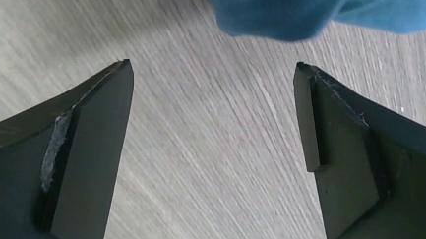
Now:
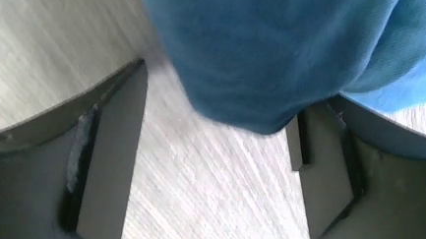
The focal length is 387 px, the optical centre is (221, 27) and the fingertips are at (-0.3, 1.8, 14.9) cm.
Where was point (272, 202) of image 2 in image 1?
[290, 147]
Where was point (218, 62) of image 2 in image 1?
out of view
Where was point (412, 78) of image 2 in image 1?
out of view
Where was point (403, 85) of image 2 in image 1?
out of view
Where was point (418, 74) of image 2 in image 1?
out of view
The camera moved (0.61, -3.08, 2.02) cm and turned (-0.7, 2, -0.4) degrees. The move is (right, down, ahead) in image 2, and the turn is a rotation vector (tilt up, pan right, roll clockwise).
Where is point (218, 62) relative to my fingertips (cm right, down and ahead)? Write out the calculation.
In image 1: out of view, so can't triangulate
Estimated depth ≈ 10.7 cm
Right of the camera = (x - centre x) × depth / focal length = (218 - 221) × 10.7 / 387 = -0.1 cm
Down from the camera = (y - centre y) × depth / focal length = (62 - 27) × 10.7 / 387 = 1.0 cm
From the fingertips = (right, down, depth) - fingertips = (-0.1, 1.0, 10.7) - (-0.3, 1.8, 14.9) = (0.2, -0.8, -4.2) cm
Would closing now pinch that exact spot? no
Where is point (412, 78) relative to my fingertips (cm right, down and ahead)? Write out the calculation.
In image 1: out of view, so can't triangulate
Estimated depth ≈ 13.4 cm
Right of the camera = (x - centre x) × depth / focal length = (412 - 221) × 13.4 / 387 = 6.6 cm
Down from the camera = (y - centre y) × depth / focal length = (78 - 27) × 13.4 / 387 = 1.8 cm
From the fingertips = (right, down, depth) - fingertips = (6.6, 1.8, 13.4) - (-0.3, 1.8, 14.9) = (6.9, 0.0, -1.5) cm
Would closing now pinch that exact spot? no
